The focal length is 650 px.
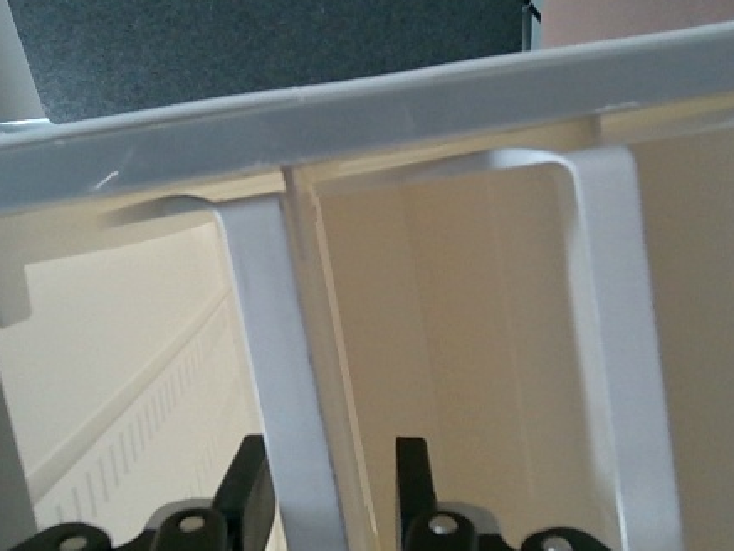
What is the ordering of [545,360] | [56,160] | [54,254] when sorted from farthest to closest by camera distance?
[545,360] → [54,254] → [56,160]

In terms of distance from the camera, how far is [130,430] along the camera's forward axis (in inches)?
7.87

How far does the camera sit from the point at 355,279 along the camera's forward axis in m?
0.26

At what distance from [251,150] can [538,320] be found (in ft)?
0.36

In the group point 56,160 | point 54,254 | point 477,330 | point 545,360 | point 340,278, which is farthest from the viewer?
point 340,278

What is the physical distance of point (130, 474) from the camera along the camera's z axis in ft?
0.64

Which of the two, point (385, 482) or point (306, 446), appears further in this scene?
point (385, 482)

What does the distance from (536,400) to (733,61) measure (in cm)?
12.4

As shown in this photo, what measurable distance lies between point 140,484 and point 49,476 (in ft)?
0.19

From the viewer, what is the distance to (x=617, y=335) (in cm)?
12.6

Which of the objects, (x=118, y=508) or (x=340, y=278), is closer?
(x=118, y=508)

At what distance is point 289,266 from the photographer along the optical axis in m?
0.12

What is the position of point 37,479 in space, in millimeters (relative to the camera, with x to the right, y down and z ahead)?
(-71, 44, 142)

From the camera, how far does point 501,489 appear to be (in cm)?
25.6

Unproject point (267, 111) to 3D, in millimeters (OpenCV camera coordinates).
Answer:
(-17, -28, 112)

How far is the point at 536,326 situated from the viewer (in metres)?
0.19

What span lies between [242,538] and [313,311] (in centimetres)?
4.7

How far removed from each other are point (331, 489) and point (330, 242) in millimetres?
135

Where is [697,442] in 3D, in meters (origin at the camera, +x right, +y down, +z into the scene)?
(0.102, 0.051, 0.200)

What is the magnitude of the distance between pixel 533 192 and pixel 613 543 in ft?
0.27

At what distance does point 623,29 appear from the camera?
0.42 m

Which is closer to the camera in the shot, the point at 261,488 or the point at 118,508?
the point at 261,488

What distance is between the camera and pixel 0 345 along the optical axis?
13.5cm
